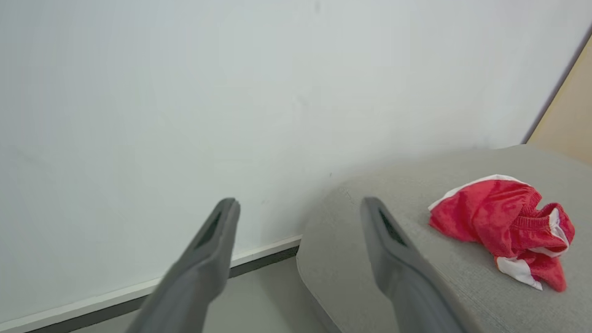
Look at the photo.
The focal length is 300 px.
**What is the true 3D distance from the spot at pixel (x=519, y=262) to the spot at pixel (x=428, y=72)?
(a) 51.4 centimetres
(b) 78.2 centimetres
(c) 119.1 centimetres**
(a)

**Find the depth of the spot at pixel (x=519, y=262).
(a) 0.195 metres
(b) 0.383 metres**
(b)

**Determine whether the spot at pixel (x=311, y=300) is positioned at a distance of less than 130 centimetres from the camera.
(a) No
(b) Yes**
(b)

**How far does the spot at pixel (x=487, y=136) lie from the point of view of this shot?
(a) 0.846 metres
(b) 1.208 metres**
(b)

